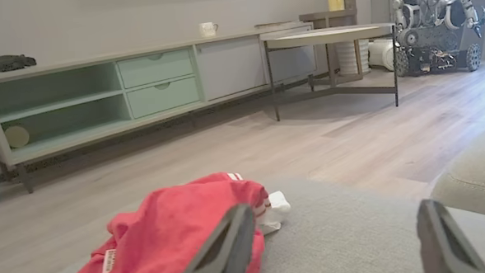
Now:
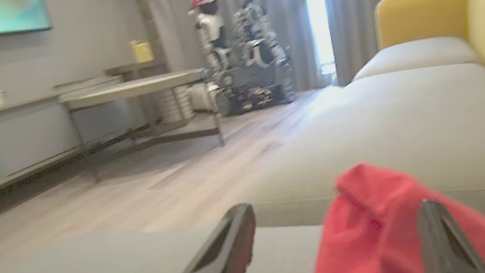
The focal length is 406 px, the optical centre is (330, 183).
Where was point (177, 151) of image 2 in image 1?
[351, 104]
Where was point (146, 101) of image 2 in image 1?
[330, 50]
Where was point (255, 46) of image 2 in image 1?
[448, 5]
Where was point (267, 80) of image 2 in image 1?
[451, 43]
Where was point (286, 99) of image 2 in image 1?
[469, 67]
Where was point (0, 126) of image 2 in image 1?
[209, 55]
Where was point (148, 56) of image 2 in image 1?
[340, 5]
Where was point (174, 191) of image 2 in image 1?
[345, 143]
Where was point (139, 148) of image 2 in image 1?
[316, 95]
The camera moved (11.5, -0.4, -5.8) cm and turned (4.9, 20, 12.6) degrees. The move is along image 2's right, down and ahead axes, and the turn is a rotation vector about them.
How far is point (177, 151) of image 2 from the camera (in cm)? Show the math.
Match in image 1: (351, 104)
Lens distortion: small
With the camera's turn undone = (351, 104) rotated by (-4.9, -20, -12.6) degrees = (192, 150)
Disparity in x = 192 - 177 = 15 px
Pixels from centre = 192 - 330 = -138 px
Depth = (focal length * move right - pixels from centre * move ahead) / disparity = (406 * 11.5 - (-138) * (-5.8)) / 15 = (4669 - 800.4) / 15 = 3868.6 / 15 = 257.9 cm
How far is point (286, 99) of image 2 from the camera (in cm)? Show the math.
Match in image 1: (469, 67)
Lens distortion: small
With the camera's turn undone = (469, 67) rotated by (-4.9, -20, -12.6) degrees = (299, 97)
Disparity in x = 299 - 286 = 13 px
Pixels from centre = 299 - 330 = -31 px
Depth = (focal length * move right - pixels from centre * move ahead) / disparity = (406 * 11.5 - (-31) * (-5.8)) / 13 = (4669 - 179.8) / 13 = 4489.2 / 13 = 345.3 cm
